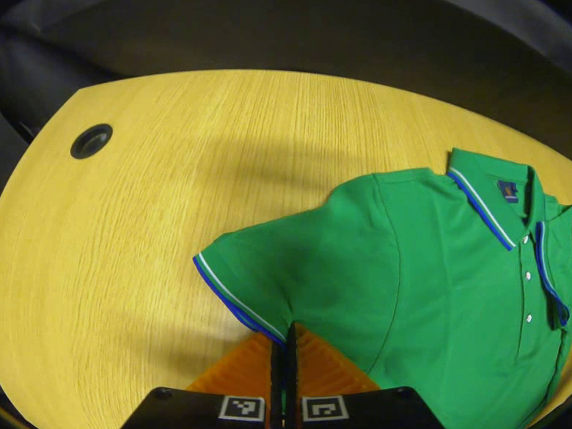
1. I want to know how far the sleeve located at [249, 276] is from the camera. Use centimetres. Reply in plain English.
The z-distance from the camera to the sleeve located at [249, 276] is 13.9 cm.
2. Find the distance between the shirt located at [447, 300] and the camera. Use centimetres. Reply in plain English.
Judging by eye, the shirt located at [447, 300] is 14.0 cm from the camera.
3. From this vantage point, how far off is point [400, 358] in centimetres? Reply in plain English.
In camera coordinates, point [400, 358] has a depth of 12.3 cm.
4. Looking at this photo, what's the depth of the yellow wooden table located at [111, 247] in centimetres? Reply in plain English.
The camera is separated from the yellow wooden table located at [111, 247] by 13.9 cm.
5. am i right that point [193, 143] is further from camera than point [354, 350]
yes
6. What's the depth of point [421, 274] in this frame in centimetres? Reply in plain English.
Point [421, 274] is at a depth of 14.9 cm.
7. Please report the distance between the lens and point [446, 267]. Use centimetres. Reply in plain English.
The distance between the lens and point [446, 267] is 15.1 cm.
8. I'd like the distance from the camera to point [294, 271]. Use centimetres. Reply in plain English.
Point [294, 271] has a depth from the camera of 14.5 cm.
